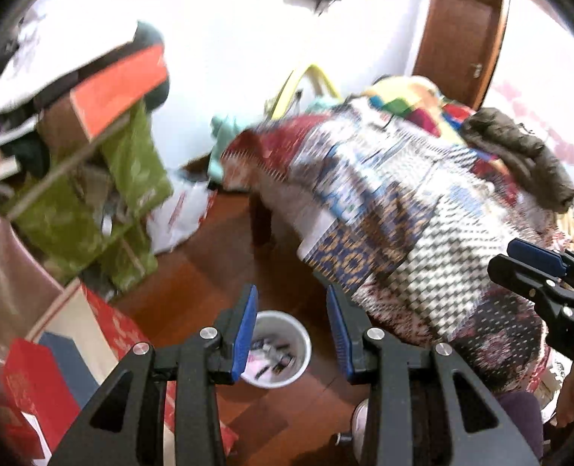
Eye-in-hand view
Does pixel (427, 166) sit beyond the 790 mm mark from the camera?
nope
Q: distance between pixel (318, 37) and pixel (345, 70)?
453 mm
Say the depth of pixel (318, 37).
1044 mm
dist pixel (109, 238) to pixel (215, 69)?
842 mm
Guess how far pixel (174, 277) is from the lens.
768 mm
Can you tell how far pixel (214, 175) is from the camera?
962 mm
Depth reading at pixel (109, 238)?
464 mm
